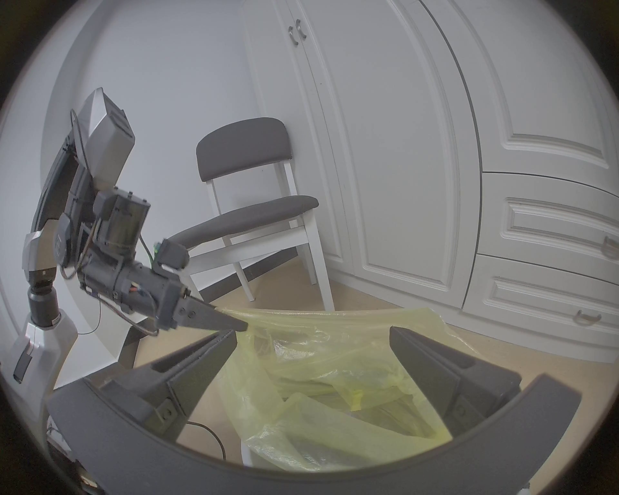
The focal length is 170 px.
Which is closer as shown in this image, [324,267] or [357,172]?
[324,267]

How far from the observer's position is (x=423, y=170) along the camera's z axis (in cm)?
32.0

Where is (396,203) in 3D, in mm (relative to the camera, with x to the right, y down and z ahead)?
(235, -120, 411)

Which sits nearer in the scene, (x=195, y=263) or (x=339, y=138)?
(x=195, y=263)

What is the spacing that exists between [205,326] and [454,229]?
0.493 meters

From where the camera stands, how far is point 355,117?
38.1 cm

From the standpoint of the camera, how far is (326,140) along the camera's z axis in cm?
49.0

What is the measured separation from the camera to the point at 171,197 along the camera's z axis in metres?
0.688

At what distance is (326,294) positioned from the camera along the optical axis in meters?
0.414

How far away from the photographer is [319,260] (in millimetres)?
379

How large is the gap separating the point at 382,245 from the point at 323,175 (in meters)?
0.317

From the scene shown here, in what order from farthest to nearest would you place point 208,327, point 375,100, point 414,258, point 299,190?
1. point 299,190
2. point 414,258
3. point 375,100
4. point 208,327

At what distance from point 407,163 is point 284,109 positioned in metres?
0.532

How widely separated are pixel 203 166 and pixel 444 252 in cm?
86.3

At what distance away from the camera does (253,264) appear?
1.015 meters

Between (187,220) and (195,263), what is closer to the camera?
(195,263)

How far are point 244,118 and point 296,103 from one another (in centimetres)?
53.8

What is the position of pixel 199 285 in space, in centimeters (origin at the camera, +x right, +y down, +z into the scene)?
(-63.2, 21.6, 84.2)

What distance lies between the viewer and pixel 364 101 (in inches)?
13.25

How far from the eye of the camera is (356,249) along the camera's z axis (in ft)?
1.966

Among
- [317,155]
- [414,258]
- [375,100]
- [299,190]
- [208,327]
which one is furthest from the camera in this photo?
[299,190]

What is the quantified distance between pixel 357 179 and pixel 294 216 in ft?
0.898

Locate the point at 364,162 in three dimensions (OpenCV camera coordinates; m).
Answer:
(0.157, -0.244, 0.429)
